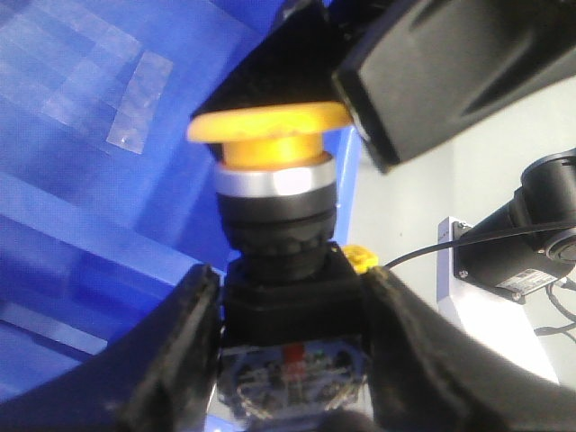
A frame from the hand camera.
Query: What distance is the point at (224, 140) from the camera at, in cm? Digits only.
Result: 9.6
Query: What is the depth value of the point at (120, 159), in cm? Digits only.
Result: 38.0
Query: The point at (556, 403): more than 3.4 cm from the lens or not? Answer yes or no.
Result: Yes
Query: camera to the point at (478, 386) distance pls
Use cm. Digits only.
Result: 6.6
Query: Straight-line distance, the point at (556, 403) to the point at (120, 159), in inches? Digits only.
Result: 14.6
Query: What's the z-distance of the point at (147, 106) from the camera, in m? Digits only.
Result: 0.422
